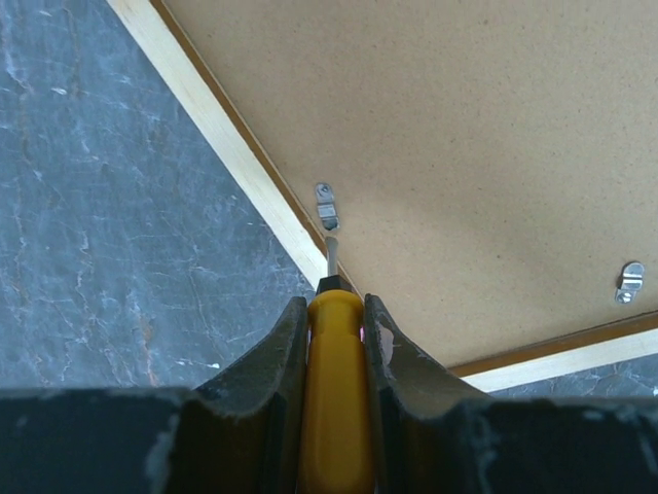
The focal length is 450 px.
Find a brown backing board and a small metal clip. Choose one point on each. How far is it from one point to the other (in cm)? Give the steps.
Brown backing board: at (534, 143), depth: about 17.0 cm
Small metal clip: at (328, 216), depth: about 20.5 cm
Difference across the image: about 8.4 cm
Depth difference = 20.5 - 17.0 = 3.5 cm
Straight-line distance = sqrt(difference across the image^2 + depth difference^2) = sqrt(8.4^2 + 3.5^2) = 9.1 cm
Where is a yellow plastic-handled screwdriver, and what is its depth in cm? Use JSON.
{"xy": [334, 470], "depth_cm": 8.0}
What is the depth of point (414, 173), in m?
0.186
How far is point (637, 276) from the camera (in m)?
0.191
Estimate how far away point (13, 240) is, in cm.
26.1
